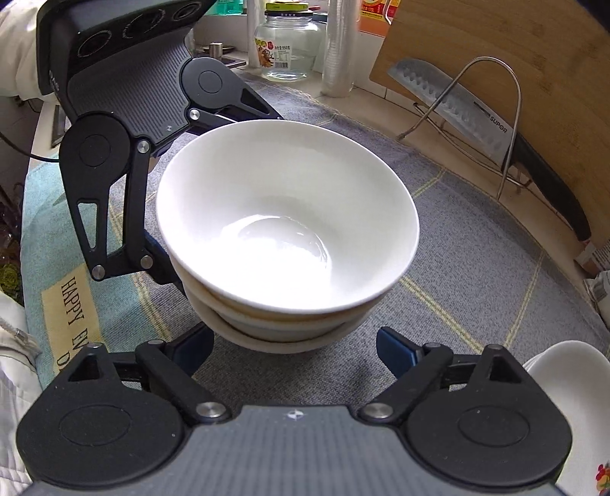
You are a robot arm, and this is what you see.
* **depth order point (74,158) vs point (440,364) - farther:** Point (74,158)
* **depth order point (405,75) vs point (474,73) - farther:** Point (405,75)
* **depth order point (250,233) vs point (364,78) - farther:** Point (364,78)
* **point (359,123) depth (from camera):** 33.2 cm
